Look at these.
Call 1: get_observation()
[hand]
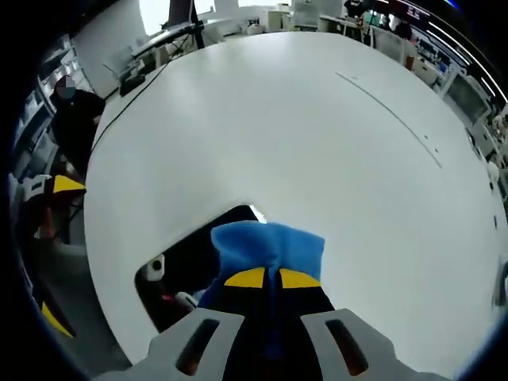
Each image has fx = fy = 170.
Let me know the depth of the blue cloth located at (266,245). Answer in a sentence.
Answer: The blue cloth located at (266,245) has a depth from the camera of 12.3 cm.
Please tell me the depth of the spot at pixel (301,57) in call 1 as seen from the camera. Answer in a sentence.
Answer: From the lens, the spot at pixel (301,57) in call 1 is about 31.7 cm away.
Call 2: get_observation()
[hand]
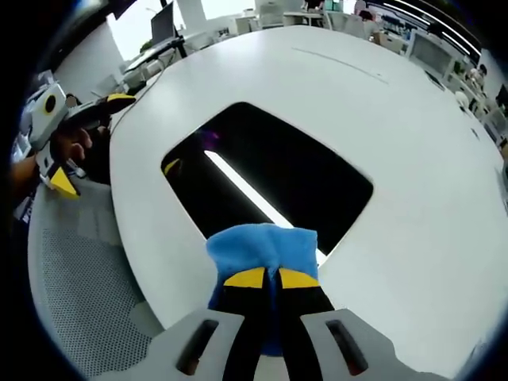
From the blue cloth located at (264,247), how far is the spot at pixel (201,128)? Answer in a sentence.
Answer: The blue cloth located at (264,247) and the spot at pixel (201,128) are 19.1 cm apart.
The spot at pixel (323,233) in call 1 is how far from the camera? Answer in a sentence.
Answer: The estimated depth of the spot at pixel (323,233) in call 1 from the camera is 14.6 cm.
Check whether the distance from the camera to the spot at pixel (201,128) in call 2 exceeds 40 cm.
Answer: no
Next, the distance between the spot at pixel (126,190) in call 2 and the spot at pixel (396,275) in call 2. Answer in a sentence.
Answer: The estimated distance from the spot at pixel (396,275) in call 2 to the spot at pixel (126,190) in call 2 is 37.1 cm.
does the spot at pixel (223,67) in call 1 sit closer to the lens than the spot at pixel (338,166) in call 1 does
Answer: no
